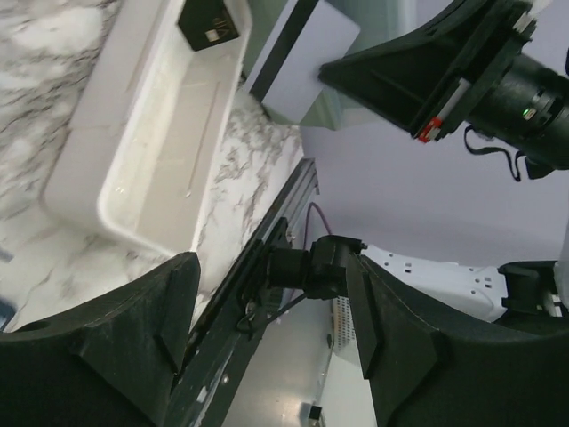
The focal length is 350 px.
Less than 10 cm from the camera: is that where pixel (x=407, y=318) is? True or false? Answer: true
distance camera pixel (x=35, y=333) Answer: 6.4 cm
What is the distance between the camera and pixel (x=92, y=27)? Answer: 25.3 cm
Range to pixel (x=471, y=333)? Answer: 6.7 cm
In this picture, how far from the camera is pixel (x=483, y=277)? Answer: 45.6 cm
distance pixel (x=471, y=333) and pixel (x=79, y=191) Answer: 21.4 cm
